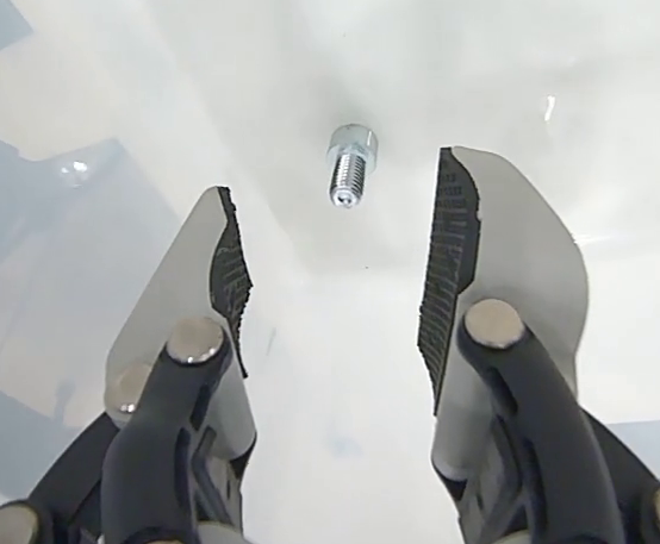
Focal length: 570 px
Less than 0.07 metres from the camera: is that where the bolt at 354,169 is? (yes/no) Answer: no
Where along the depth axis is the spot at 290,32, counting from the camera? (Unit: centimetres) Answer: 13 centimetres
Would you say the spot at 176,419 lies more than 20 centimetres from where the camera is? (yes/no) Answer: no
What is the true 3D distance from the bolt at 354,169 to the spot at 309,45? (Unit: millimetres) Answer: 33 millimetres
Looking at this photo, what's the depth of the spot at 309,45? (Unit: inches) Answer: 5 inches
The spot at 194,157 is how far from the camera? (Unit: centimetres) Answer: 16 centimetres
